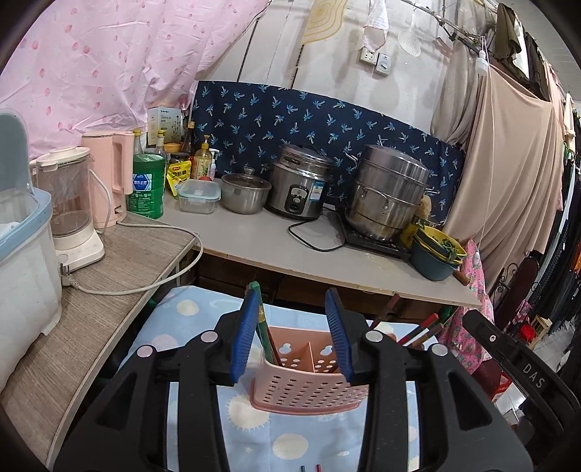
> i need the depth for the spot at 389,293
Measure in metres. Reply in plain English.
Maybe 0.599 m.
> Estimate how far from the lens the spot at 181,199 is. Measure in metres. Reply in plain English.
0.680 m or so.
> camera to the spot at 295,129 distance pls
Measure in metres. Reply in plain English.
0.968 m from the camera.
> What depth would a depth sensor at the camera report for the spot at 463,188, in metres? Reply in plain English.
It's 0.879 m away.
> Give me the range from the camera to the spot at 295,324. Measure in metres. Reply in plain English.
It's 0.451 m away.
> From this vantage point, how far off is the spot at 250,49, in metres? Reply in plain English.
0.866 m.
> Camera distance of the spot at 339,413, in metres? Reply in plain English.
Looks like 0.277 m.
